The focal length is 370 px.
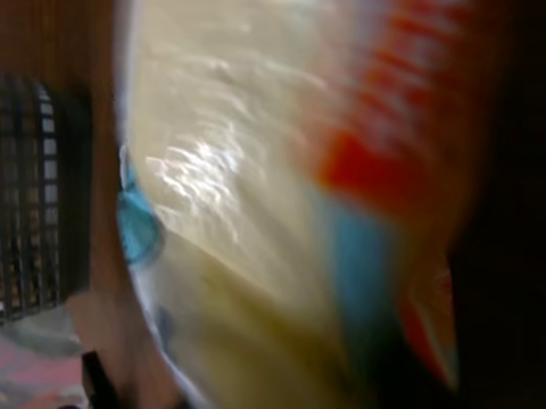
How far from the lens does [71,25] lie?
2.045ft

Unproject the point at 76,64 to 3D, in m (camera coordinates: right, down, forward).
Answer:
(-0.309, -0.222, 0.604)

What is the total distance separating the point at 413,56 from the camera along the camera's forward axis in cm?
12.7

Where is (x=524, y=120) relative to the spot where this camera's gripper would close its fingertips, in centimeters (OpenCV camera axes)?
(6.8, -5.9, 0.9)

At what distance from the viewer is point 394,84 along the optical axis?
13.3 cm

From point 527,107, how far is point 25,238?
0.62 meters

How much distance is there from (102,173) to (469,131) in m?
0.50

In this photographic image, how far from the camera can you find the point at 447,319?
126 millimetres

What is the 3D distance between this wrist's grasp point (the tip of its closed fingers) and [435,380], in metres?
0.07

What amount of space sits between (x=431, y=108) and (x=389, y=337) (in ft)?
0.28

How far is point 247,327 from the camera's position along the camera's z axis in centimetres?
16.0

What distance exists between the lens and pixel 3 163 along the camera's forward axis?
0.50 metres

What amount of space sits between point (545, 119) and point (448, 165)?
30 mm

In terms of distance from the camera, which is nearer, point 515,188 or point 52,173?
point 515,188

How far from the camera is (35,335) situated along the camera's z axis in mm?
956

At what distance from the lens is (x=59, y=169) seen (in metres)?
0.54

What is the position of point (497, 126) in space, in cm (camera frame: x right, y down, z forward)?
(7.1, -2.5, 11.0)

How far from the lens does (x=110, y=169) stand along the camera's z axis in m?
0.48

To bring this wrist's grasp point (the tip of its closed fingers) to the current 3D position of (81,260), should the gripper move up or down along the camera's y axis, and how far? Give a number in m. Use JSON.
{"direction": "down", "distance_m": 0.056}

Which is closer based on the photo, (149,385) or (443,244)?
(443,244)

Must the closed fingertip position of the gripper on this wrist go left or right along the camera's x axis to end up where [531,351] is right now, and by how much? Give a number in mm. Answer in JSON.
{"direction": "right", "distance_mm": 72}

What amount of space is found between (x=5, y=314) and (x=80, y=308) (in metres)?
0.17

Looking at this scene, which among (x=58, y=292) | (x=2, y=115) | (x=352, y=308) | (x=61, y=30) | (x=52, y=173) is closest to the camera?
(x=352, y=308)

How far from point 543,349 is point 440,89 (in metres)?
0.09

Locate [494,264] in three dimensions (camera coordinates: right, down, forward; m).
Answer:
(0.072, 0.019, 0.114)

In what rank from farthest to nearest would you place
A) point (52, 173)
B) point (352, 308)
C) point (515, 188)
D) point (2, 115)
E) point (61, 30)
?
1. point (61, 30)
2. point (52, 173)
3. point (2, 115)
4. point (352, 308)
5. point (515, 188)
